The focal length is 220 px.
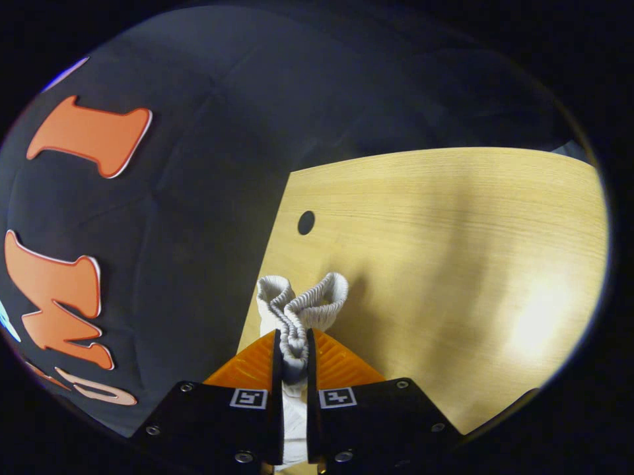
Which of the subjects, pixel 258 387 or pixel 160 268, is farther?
pixel 160 268

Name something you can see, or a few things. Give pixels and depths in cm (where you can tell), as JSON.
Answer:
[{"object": "table", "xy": [460, 231]}, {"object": "bunched ribbed cuffs", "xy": [302, 300], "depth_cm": 15.2}]

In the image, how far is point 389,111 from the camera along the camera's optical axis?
377 millimetres

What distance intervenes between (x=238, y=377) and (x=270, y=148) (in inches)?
17.38

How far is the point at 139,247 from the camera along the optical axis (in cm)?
27.9

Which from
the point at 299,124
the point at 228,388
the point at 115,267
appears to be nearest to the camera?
the point at 228,388

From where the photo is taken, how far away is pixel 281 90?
372 mm

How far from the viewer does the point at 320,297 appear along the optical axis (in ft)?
0.529

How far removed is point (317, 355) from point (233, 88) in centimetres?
49.1

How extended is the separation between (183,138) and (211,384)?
406 mm

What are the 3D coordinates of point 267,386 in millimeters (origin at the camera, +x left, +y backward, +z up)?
(18, -66, -71)

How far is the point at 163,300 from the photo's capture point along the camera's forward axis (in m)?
0.318

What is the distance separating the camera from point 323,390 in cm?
6.1

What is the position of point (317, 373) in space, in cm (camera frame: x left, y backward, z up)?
(-0.3, -8.0, -7.1)

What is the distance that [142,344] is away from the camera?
0.292 metres

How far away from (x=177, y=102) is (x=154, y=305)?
1.499ft

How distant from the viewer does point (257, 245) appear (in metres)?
0.424

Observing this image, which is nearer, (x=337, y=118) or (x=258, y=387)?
(x=258, y=387)
